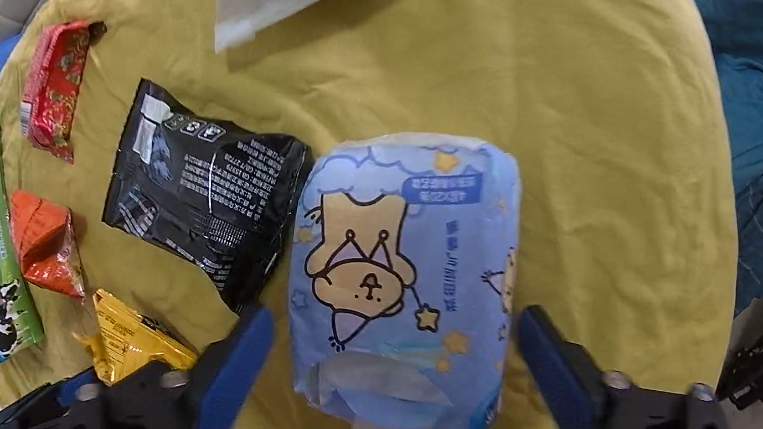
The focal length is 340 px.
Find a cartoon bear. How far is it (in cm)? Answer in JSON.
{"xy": [405, 259], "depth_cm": 9.7}
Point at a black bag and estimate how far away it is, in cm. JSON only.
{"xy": [202, 194], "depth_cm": 12.3}
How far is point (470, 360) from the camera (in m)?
0.093
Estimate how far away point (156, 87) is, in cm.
12.9
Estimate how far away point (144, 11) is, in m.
0.126
